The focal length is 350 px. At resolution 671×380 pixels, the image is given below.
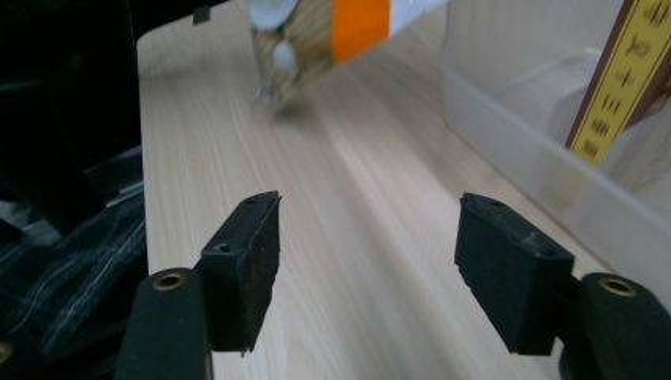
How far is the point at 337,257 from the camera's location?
188 millimetres

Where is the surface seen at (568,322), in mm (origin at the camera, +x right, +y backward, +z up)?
(45, -66, -26)

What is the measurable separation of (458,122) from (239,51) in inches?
10.10

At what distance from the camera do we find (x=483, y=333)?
15.1cm

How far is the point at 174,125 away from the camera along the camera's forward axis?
0.982ft

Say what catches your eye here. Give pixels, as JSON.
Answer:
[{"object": "bag", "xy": [333, 30]}]

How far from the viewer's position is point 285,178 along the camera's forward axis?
234 millimetres

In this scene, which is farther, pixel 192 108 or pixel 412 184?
pixel 192 108

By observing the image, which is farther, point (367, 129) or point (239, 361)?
point (367, 129)

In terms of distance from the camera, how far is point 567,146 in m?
0.158

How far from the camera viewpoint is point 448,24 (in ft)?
0.643

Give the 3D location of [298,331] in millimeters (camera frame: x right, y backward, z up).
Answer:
(-18, -167, -69)

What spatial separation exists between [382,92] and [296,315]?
180 mm

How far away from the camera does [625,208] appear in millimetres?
124

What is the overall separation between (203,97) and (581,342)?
12.94 inches

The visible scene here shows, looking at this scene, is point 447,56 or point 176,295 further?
point 447,56

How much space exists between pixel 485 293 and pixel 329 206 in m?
0.133

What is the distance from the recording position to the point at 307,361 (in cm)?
15.8
